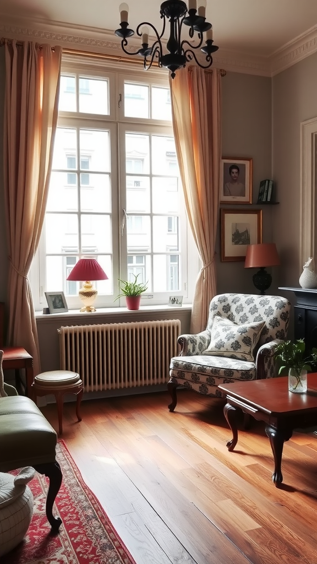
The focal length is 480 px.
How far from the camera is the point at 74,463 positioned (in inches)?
123

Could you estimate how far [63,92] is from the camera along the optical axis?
4.54 meters

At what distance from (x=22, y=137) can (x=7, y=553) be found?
10.4 feet

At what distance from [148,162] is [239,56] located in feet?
4.79

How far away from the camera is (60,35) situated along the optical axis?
14.3 ft

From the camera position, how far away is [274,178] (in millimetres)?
5246

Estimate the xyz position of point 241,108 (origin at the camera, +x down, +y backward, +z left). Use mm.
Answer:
(-1826, -5113, -880)

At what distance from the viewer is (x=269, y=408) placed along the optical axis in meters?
2.76

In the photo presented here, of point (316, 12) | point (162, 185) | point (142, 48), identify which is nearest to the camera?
point (142, 48)

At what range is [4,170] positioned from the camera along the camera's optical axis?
4184 mm

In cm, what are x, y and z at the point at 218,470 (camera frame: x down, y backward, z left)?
(117, -301, -37)

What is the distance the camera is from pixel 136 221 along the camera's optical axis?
4.86 metres

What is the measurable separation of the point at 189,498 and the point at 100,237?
2.74 m

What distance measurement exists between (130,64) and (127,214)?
4.68ft

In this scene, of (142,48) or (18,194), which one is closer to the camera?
(142,48)

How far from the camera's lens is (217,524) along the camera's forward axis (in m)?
2.38

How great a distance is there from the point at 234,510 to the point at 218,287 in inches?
112

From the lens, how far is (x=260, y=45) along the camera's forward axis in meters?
4.80

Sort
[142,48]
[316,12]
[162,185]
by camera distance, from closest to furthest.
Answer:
[142,48]
[316,12]
[162,185]

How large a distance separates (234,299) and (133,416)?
1.43 metres

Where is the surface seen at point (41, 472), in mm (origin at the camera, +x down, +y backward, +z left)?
(908, -2309, 560)

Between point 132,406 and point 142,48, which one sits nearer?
point 142,48

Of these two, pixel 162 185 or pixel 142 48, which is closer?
pixel 142 48
